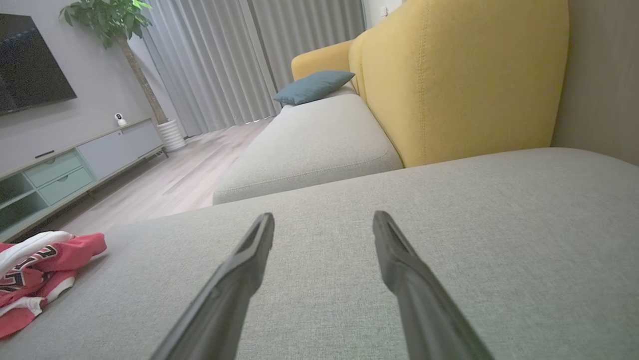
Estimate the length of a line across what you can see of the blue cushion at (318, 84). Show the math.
Physical size ≈ 54.3 cm
Edge pixels: (279, 101), (349, 72)
Size in the image = sqrt((349 - 279)^2 + (101 - 72)^2) = 76 px
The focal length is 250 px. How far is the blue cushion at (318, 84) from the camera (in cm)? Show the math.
Depth = focal length * physical size / size in the image = 250 * 54.3 / 76 = 178.6 cm
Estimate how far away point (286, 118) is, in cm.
126.7
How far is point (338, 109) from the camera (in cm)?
114.0
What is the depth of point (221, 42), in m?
3.34
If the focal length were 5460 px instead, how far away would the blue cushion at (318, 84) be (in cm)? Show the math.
Depth = focal length * physical size / size in the image = 5460 * 54.3 / 76 = 3901.0 cm
